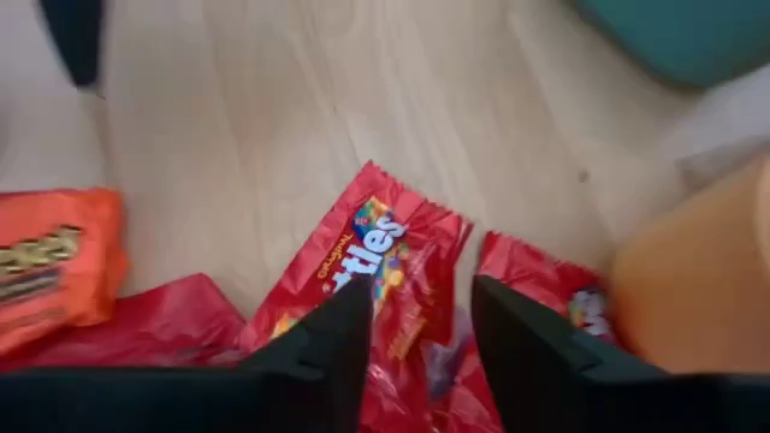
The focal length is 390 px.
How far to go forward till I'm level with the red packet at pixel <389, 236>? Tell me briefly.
4.0 centimeters ahead.
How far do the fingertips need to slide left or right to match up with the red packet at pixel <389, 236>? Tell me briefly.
Estimate: 1.0 centimeters to the left.
